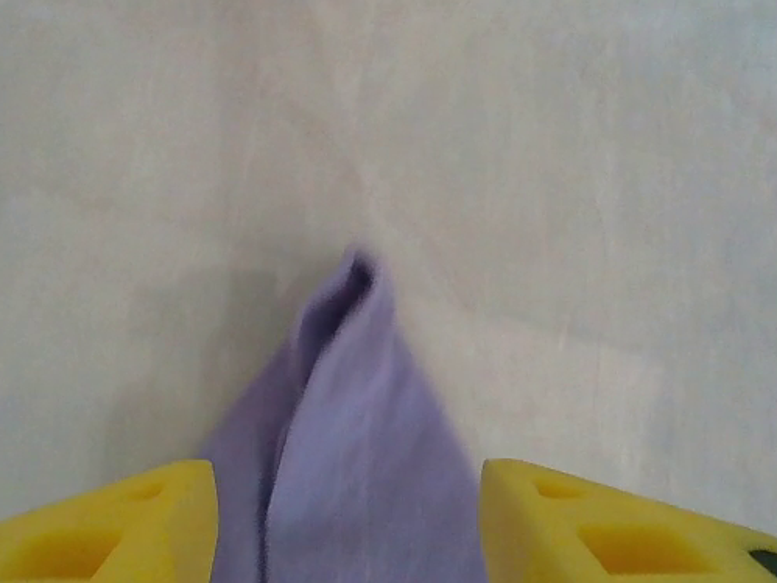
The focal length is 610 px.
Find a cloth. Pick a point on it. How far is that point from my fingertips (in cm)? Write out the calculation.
Where the fingertips would meet: pixel (348, 492), depth ≈ 9.3 cm
Cloth: pixel (346, 485), depth ≈ 13.5 cm
Forward = object depth − fingertip depth = 13.5 − 9.3 = 4.2 cm
Right of the fingertips ≈ 0.0 cm
Down from the fingertips ≈ 1.4 cm
Distance = √(forward² + right² + down²) = √(4.2² + 0.0² + 1.4²) = 4.4 cm
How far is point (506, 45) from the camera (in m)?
0.152
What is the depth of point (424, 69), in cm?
14.7
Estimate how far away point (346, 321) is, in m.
0.136
